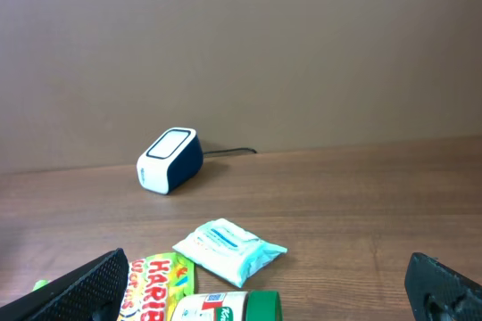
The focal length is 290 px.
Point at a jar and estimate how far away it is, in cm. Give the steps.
Pixel: (254, 306)
Edges: (177, 305), (279, 305)
Span in pixels = 279 - 177 = 102 px
True span ~ 8.2 cm
Depth = focal length * true span / span in pixels = 290 * 8.2 / 102 = 23.3 cm
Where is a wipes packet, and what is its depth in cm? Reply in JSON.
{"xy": [222, 248], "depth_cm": 34.6}
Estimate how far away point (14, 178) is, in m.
0.733
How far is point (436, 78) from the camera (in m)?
0.527
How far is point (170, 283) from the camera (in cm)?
31.7
